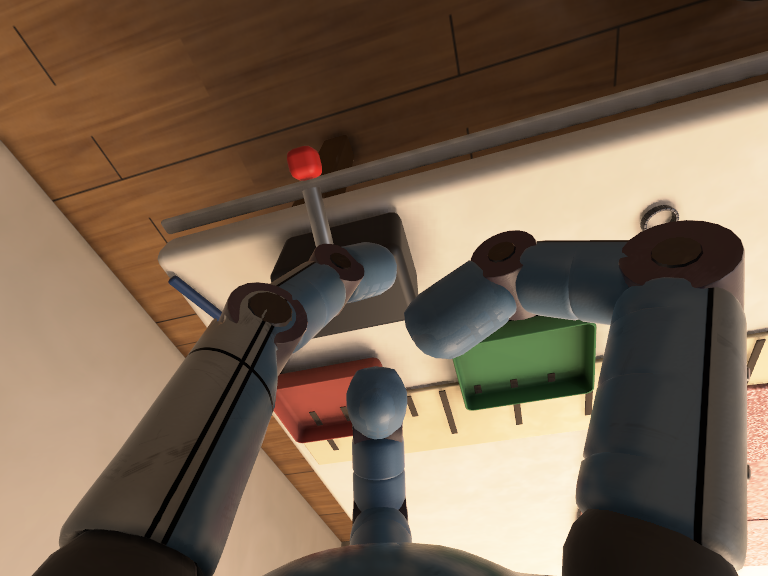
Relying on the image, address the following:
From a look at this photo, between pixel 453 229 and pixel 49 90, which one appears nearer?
pixel 453 229

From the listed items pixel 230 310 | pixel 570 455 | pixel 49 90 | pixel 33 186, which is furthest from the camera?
pixel 33 186

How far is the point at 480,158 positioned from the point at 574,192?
0.099 meters

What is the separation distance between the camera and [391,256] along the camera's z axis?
5.10 inches

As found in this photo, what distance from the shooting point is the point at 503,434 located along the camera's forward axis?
62.4 cm

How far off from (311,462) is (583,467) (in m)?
0.729

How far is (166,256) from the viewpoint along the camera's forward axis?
1.467 feet

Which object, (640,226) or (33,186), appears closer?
(640,226)

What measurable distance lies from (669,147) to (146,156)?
1.223 metres

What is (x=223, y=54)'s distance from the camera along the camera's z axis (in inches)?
37.25

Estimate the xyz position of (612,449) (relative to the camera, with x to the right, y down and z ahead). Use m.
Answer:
(0.031, 0.022, 0.053)

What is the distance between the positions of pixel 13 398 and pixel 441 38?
138.2 cm

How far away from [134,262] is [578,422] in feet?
4.568

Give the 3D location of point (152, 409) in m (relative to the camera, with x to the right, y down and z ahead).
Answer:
(-0.036, 0.019, 0.061)

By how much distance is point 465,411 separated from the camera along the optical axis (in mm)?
590

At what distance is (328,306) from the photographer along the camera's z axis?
0.099 m

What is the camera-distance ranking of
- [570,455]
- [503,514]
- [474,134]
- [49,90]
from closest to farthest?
[474,134] → [570,455] → [503,514] → [49,90]

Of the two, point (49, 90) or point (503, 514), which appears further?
point (49, 90)

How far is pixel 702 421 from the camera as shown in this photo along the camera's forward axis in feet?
0.164

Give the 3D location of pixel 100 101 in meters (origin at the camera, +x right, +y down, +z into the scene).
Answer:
(-0.745, -0.490, 1.017)

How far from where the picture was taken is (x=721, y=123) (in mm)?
345

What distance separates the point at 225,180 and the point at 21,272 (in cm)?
59.7

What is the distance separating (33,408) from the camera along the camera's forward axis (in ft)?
3.334
